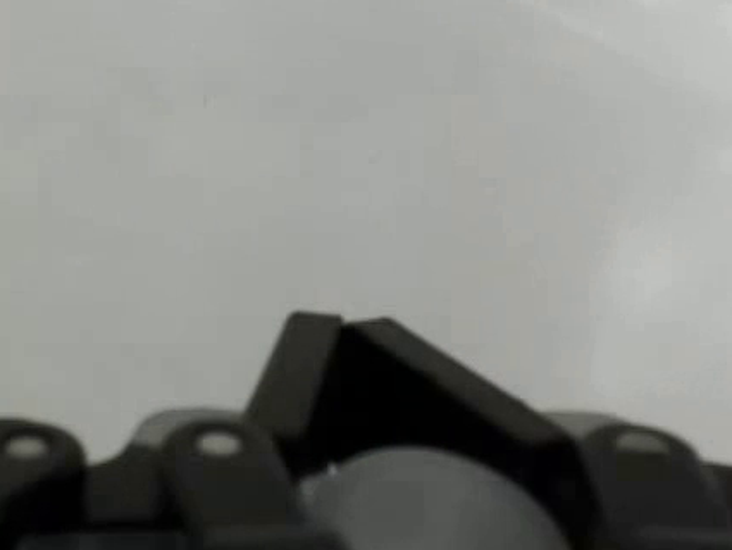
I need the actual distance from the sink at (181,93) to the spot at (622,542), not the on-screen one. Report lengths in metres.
0.290

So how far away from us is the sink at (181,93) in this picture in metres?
0.380

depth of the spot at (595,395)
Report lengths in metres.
0.405

